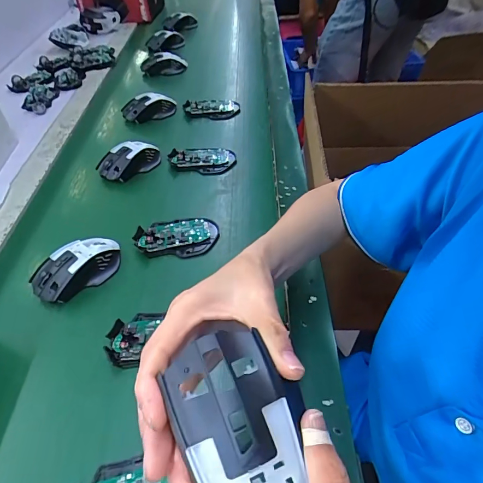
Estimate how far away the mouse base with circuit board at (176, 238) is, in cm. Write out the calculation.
Opposite edges: (134, 243), (219, 235)
Physical span ≈ 11.9 cm
Apparent span = sqrt((219 - 134)^2 + (243 - 235)^2) = 85 px
Focal length ≈ 370 px
Depth = focal length * physical span / apparent span = 370 * 11.9 / 85 = 51.8 cm
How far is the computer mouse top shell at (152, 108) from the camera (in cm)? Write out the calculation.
Opposite edges: (121, 112), (176, 102)
Physical span ≈ 11.0 cm
Apparent span = sqrt((176 - 121)^2 + (112 - 102)^2) = 56 px
Depth = focal length * physical span / apparent span = 370 * 11.0 / 56 = 72.7 cm
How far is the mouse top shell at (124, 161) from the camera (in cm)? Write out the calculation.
Opposite edges: (99, 174), (159, 148)
Physical span ≈ 11.0 cm
Apparent span = sqrt((159 - 99)^2 + (174 - 148)^2) = 65 px
Depth = focal length * physical span / apparent span = 370 * 11.0 / 65 = 62.6 cm
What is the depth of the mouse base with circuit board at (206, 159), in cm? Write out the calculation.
Opposite edges: (169, 162), (236, 161)
Physical span ≈ 11.5 cm
Apparent span = sqrt((236 - 169)^2 + (162 - 161)^2) = 67 px
Depth = focal length * physical span / apparent span = 370 * 11.5 / 67 = 63.5 cm
